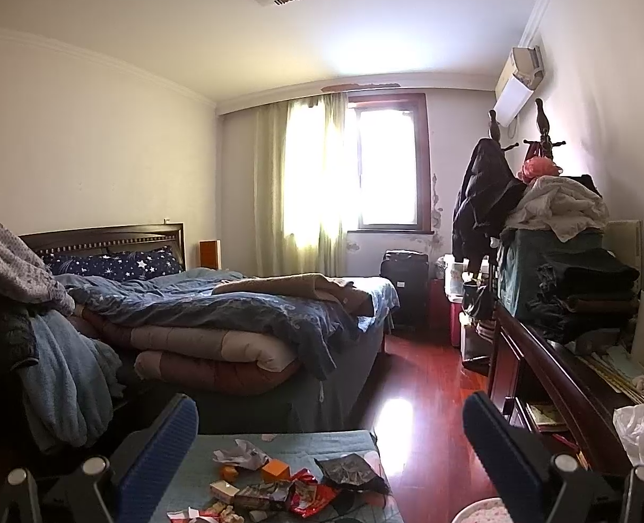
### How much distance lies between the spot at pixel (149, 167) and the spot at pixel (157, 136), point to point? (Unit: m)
0.35

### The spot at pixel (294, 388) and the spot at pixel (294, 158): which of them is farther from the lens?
spot at pixel (294, 158)

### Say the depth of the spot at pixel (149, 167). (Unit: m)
2.76

